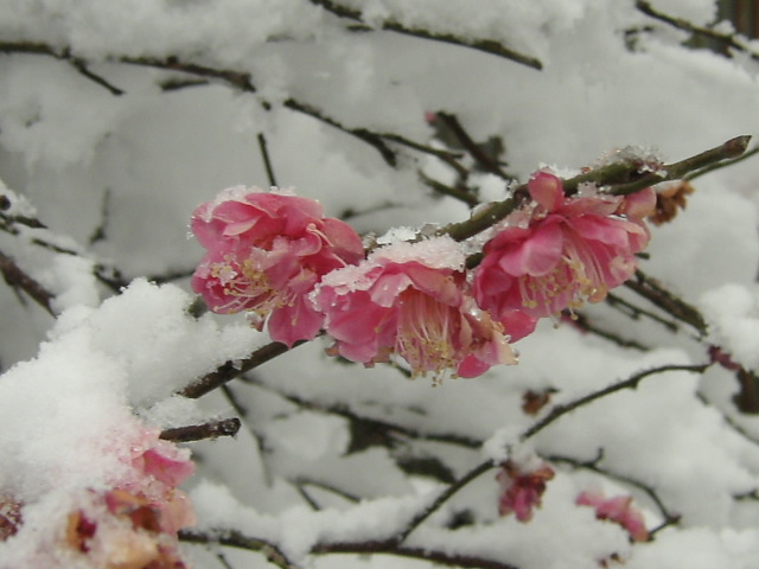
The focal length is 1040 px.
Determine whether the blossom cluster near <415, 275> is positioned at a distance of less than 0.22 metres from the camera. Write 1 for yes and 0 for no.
1
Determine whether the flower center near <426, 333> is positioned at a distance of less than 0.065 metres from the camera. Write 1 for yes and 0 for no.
0
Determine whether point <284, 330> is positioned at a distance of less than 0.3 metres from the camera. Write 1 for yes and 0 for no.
1
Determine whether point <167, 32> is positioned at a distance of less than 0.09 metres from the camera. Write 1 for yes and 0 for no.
0
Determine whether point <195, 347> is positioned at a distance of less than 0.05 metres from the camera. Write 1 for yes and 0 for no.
0
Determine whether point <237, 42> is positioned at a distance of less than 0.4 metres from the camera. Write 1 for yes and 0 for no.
1
